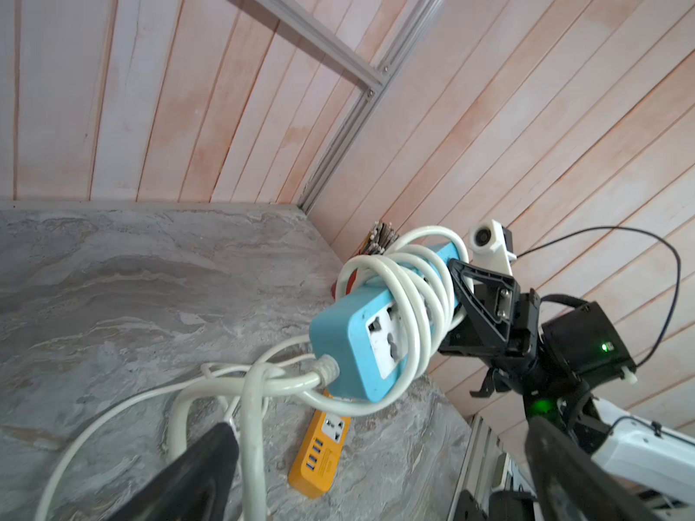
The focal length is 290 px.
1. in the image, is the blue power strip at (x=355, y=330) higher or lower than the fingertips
higher
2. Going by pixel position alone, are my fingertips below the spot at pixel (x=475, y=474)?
no
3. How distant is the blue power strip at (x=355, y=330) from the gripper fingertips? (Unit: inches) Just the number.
2.4
